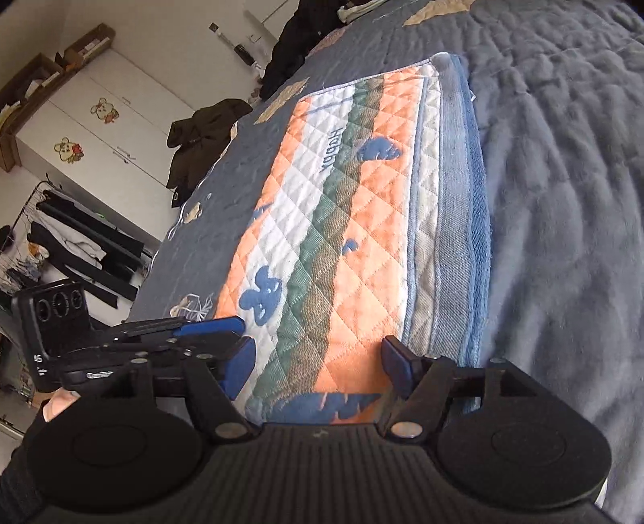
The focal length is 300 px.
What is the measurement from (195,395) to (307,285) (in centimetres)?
13.3

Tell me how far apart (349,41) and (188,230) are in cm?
70.2

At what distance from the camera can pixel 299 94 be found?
2.084 ft

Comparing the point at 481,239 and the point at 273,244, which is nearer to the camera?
the point at 481,239

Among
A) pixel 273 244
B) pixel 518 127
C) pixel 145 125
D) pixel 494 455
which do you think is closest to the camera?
pixel 494 455

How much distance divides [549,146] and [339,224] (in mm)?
163

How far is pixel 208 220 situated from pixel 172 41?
2132 mm

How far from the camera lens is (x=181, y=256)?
22.18 inches

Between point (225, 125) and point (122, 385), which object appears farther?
point (225, 125)

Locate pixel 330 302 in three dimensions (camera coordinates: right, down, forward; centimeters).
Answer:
(0.7, 1.9, 18.0)

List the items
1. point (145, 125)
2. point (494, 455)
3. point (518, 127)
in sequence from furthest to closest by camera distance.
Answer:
1. point (145, 125)
2. point (518, 127)
3. point (494, 455)

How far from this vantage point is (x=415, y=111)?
23.1cm

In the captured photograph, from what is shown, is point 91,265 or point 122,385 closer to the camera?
point 122,385

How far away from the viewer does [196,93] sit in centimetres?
203.6

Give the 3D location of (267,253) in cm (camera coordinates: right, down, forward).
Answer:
(-4.5, -1.5, 25.6)

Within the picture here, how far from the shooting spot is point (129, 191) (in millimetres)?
1790

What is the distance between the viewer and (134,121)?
5.913 ft

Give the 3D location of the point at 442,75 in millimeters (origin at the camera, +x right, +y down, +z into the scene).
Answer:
(125, -198, 237)

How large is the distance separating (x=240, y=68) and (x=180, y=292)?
2.02 metres

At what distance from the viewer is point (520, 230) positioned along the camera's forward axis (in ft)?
0.44

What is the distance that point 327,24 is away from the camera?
3.093 ft

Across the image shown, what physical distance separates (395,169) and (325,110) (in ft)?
0.55

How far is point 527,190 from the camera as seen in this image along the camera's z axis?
0.14 meters
